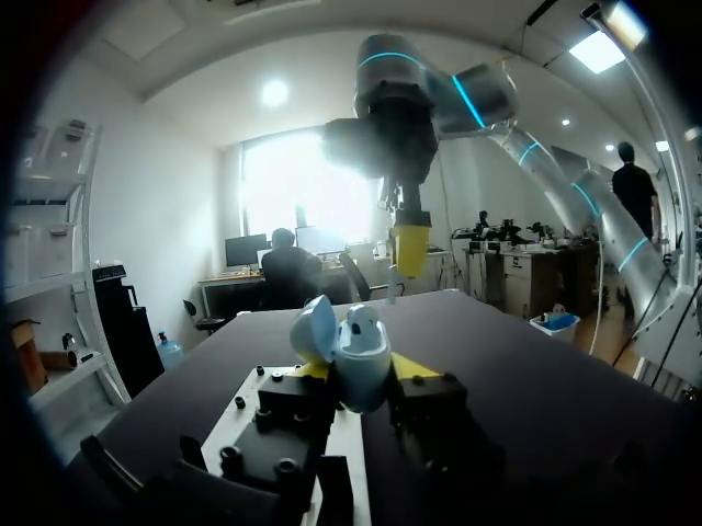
Between the light blue earbud case near (362, 353) and the surface at (245, 323), what's the distance? No need to be exact. Reply in plain English. I get 566mm.
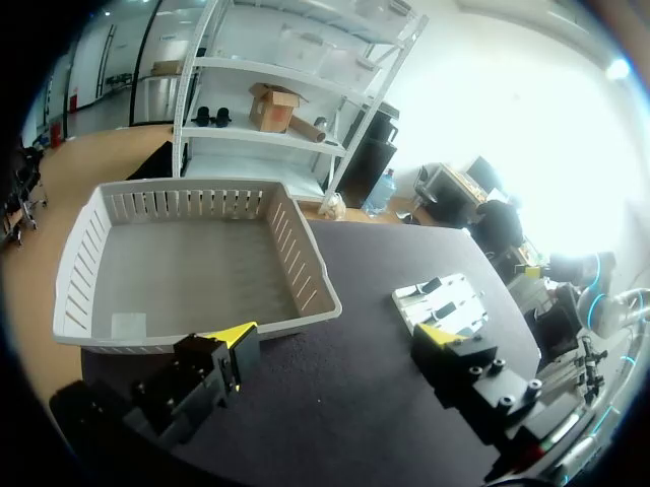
Between the box near (306, 268) and the surface at (358, 168), what's the distance? No need to be exact. Reply in plain English. I get 1570mm.
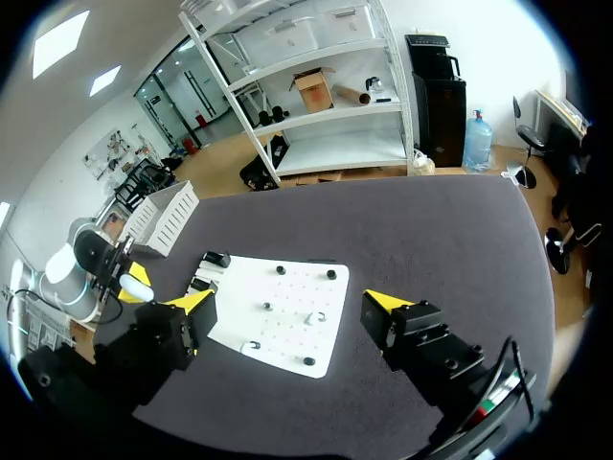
Between the box near (165, 214) and the board near (279, 327), what's the distance? No need to be exact. Reply in plain English. I get 432mm.
